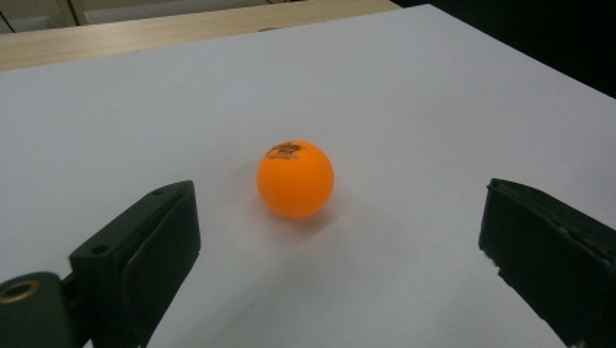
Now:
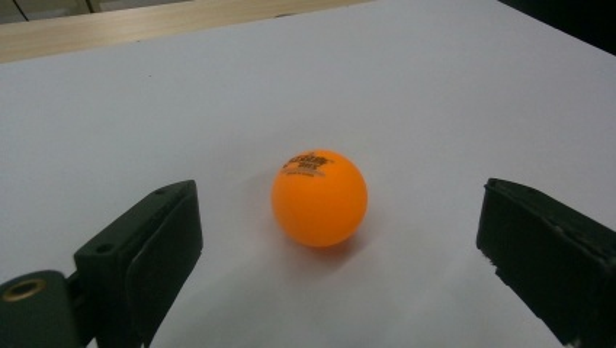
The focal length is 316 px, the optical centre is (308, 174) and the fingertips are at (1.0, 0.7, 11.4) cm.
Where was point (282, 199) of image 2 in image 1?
[265, 178]
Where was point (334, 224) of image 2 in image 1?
[307, 197]
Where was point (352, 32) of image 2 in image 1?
[330, 45]
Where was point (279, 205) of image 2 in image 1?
[263, 183]
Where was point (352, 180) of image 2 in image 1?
[321, 163]
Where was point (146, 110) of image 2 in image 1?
[145, 112]
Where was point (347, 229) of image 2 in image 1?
[318, 204]
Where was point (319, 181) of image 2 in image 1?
[294, 164]
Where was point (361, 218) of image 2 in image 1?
[329, 194]
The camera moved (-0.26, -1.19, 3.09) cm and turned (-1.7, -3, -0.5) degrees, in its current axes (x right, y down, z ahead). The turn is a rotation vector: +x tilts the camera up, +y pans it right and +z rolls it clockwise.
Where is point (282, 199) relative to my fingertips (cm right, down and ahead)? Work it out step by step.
Same point in image 1: (265, 178)
Lens distortion: small
Without the rotation = (265, 178) rotated by (1.7, 3, 0.5) degrees = (282, 168)
Shift in y = 168 - 199 = -31 px
Pixels from centre = 168 - 174 = -6 px
Depth = (focal length × move down - pixels from centre × move ahead) / shift = (316 × (-1.19) - (-6) × 3.09) / (-31) = (-376.04 - (-18.54)) / (-31) = -357.5 / (-31) = 11.5 cm
Right of the camera = (x - centre x) × depth / focal length = (282 - 308) × 11.5 / 316 = -0.9 cm
Down from the camera = (y - centre y) × depth / focal length = (199 - 174) × 11.5 / 316 = 0.9 cm
From the fingertips = (right, down, depth) - fingertips = (-0.9, 0.9, 11.5) - (1.0, 0.7, 11.4) = (-1.9, 0.2, 0.1) cm
Between the fingers? yes
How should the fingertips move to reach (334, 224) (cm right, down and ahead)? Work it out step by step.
Same point in image 1: (307, 197)
Lens distortion: small
Without the rotation = (307, 197) rotated by (1.7, 3, 0.5) degrees = (323, 188)
Shift in y = 188 - 224 = -36 px
Pixels from centre = 188 - 174 = 14 px
Depth = (focal length × move down - pixels from centre × move ahead) / shift = (316 × (-1.19) - 14 × 3.09) / (-36) = (-376.04 - 43.26) / (-36) = -419.3 / (-36) = 11.6 cm
Right of the camera = (x - centre x) × depth / focal length = (334 - 308) × 11.6 / 316 = 1.0 cm
Down from the camera = (y - centre y) × depth / focal length = (224 - 174) × 11.6 / 316 = 1.8 cm
From the fingertips = (right, down, depth) - fingertips = (1.0, 1.8, 11.6) - (1.0, 0.7, 11.4) = (0.0, 1.1, 0.2) cm
Between the fingers? maybe
